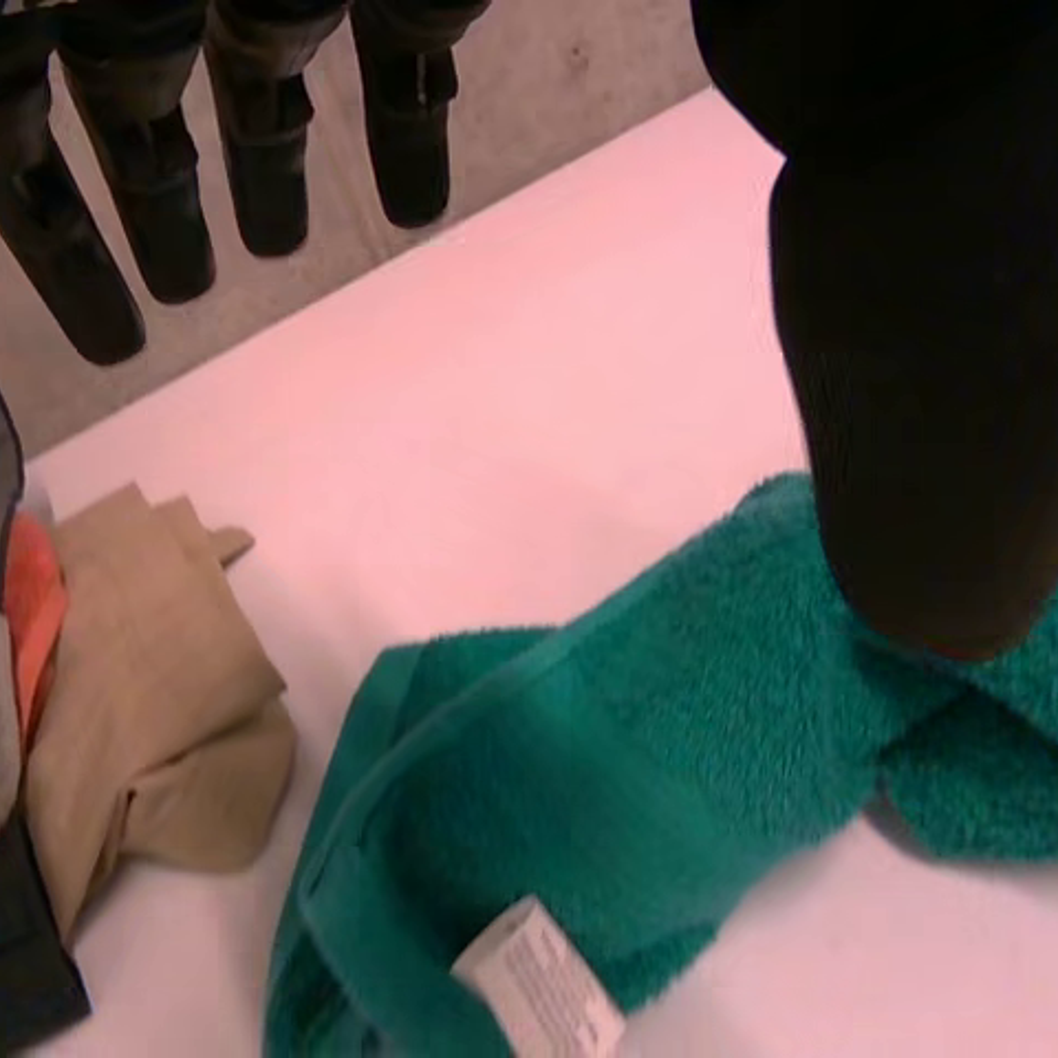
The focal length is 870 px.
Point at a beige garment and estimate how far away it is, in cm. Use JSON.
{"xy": [162, 750], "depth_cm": 27.7}
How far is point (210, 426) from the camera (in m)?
0.56
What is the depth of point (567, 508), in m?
0.38
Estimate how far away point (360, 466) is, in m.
0.45
